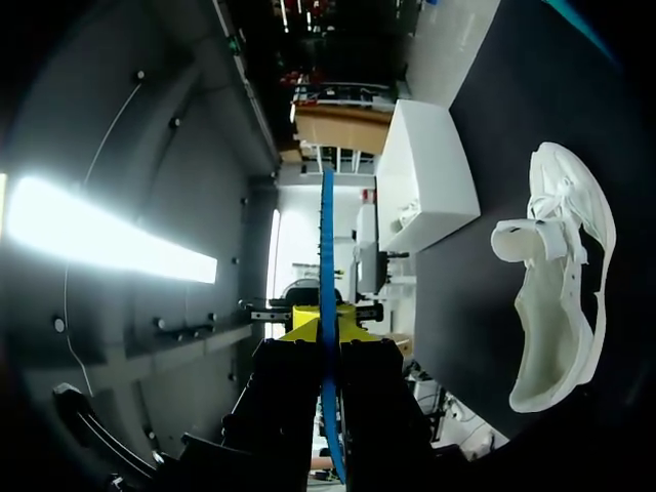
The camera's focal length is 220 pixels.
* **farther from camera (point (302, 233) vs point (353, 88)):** point (302, 233)
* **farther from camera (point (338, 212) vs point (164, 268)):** point (338, 212)
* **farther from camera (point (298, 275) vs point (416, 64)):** point (416, 64)
